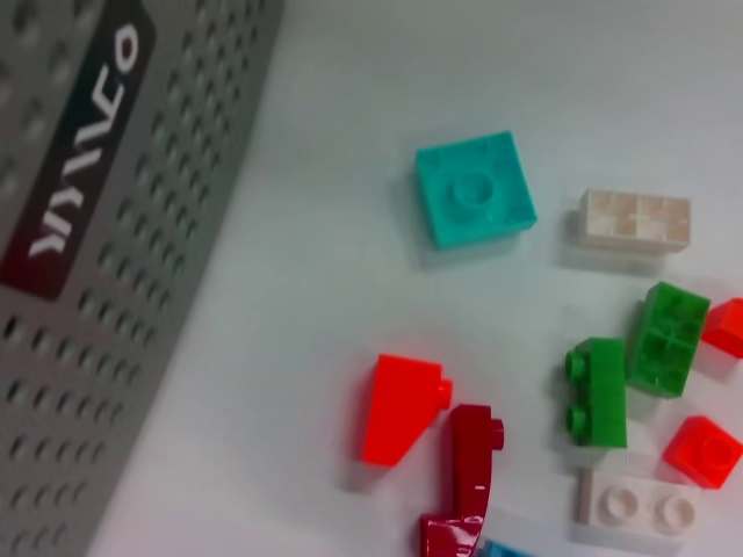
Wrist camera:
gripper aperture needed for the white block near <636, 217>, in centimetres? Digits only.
1.9

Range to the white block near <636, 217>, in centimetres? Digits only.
21.9

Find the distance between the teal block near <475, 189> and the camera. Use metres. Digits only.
0.225

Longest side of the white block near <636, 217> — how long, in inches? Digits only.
1.3

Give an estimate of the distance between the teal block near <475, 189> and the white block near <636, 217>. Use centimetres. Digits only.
5.0

